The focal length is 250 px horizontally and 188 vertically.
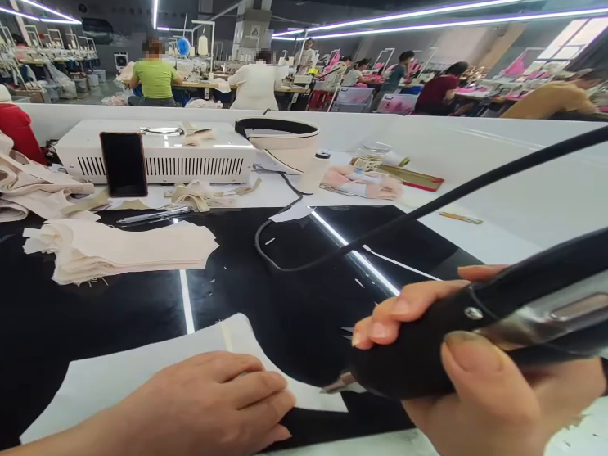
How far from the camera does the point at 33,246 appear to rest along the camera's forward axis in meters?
0.239

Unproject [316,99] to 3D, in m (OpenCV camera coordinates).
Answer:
(0.187, -3.483, 5.712)

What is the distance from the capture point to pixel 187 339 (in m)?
0.230

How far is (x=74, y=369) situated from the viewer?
6.49 inches

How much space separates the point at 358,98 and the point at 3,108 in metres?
5.823

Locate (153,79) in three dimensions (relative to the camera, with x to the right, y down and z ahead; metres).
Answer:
(-1.208, -1.682, 1.870)

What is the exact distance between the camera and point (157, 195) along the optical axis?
455mm

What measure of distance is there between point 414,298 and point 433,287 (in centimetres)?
1.3

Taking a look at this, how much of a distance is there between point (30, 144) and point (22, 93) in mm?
3983

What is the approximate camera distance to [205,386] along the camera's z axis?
0.162 m

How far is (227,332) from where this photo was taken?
0.254m

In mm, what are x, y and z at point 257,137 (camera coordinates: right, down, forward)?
(-104, -280, 601)

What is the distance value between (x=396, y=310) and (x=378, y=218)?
0.558m

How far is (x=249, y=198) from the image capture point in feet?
1.712

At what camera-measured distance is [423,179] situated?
34.80 inches

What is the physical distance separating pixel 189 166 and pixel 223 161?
0.242ft

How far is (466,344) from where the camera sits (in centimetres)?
12.6
